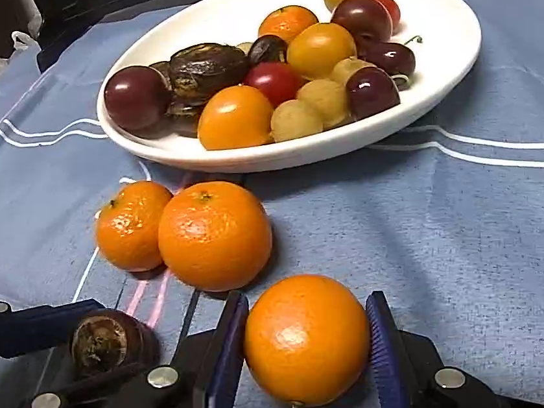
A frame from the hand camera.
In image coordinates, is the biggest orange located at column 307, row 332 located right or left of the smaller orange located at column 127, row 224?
right
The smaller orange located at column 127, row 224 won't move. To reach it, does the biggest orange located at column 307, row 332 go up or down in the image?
up
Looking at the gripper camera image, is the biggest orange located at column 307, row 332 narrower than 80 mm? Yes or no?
Yes
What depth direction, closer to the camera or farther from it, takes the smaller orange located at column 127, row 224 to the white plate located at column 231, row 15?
farther
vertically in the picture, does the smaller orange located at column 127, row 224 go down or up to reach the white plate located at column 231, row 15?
up
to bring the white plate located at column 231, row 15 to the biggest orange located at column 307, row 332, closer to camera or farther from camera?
closer
